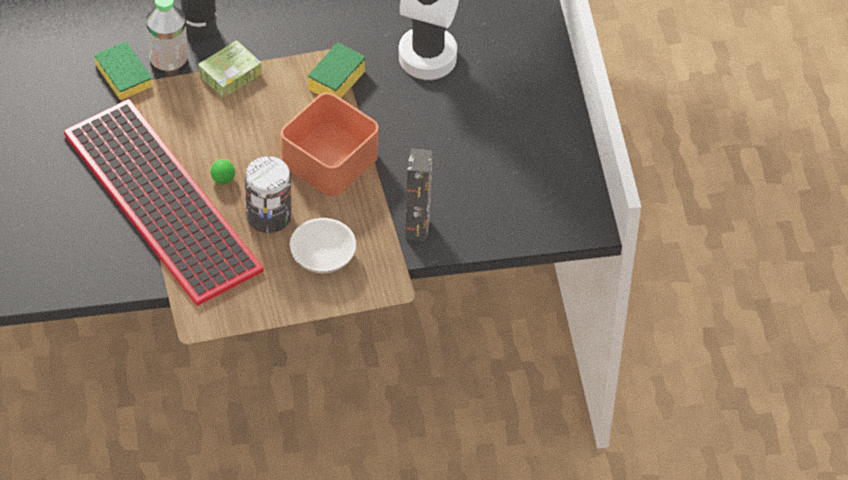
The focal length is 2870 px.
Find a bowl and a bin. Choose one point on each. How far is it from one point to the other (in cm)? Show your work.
Bowl: at (322, 245), depth ≈ 478.5 cm
Bin: at (329, 144), depth ≈ 491.8 cm
Difference in the image plane ≈ 17.3 cm
Depth difference = 491.8 - 478.5 = 13.3 cm
Distance = sqrt(difference in the image plane^2 + depth difference^2) = sqrt(17.3^2 + 13.3^2) = 21.8 cm
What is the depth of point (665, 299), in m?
5.491
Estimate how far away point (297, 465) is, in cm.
524.4
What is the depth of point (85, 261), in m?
4.761
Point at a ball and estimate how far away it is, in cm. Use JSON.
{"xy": [222, 171], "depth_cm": 483.1}
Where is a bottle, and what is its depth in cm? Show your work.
Position in the image: (167, 38)
Edges: (148, 39), (185, 36)
Apparent span = sqrt((185 - 148)^2 + (39 - 36)^2) = 37 px
Actual span ≈ 6.3 cm
Depth = focal length * actual span / apparent span = 2870 * 6.3 / 37 = 488.7 cm
